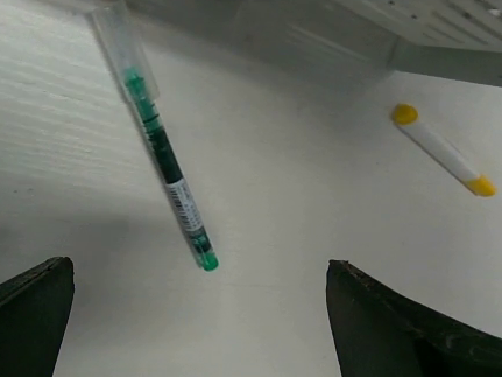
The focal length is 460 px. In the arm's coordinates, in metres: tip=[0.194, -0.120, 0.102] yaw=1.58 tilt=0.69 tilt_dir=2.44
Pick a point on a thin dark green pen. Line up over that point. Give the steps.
Thin dark green pen: pixel (162, 149)
Where the gripper would land: (118, 193)
Error right in the picture ~ 0.020 m
Error up in the picture ~ 0.021 m
Picture right, in the arm's axes = (cos(yaw), sin(yaw)) = (cos(1.58), sin(1.58)) = (-0.009, 1.000)
Picture up, in the arm's axes = (-sin(yaw), cos(yaw)) = (-1.000, -0.009)
Move = error right * picture right + error up * picture up = 0.020 * (-0.009, 1.000) + 0.021 * (-1.000, -0.009) = (-0.021, 0.020) m
New position = tip + move = (0.194, -0.120) + (-0.021, 0.020) = (0.173, -0.100) m
Length of the move = sqrt((-0.021)**2 + 0.020**2) = 0.029 m
Lined up before moving (within 0.02 m)? 0.029 >= 0.02, so no
